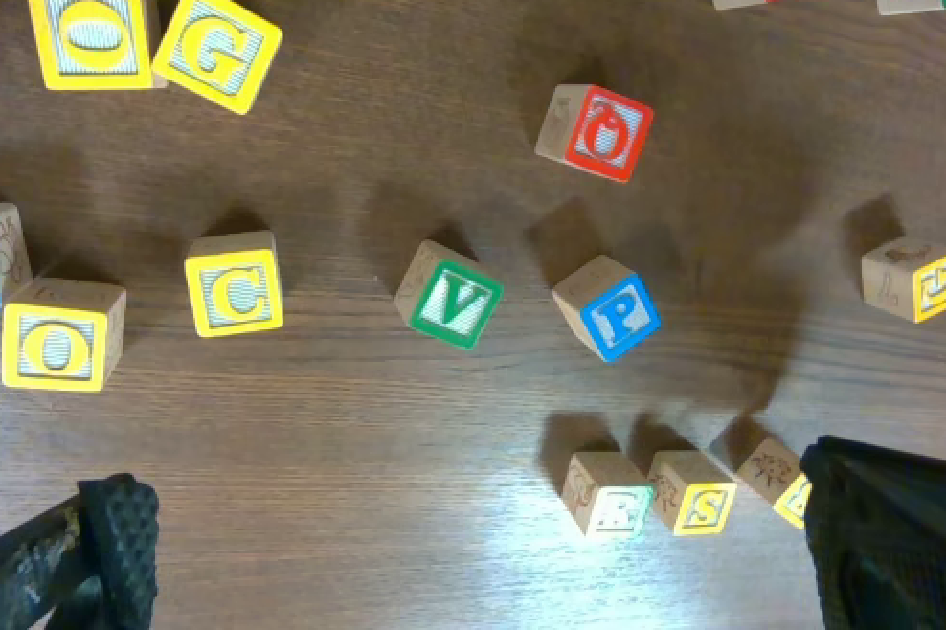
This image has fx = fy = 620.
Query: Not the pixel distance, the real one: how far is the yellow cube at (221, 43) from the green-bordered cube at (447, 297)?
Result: ~11.7 cm
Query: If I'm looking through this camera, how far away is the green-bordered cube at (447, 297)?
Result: ~24.1 cm
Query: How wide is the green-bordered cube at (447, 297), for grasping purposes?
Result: ~3.9 cm
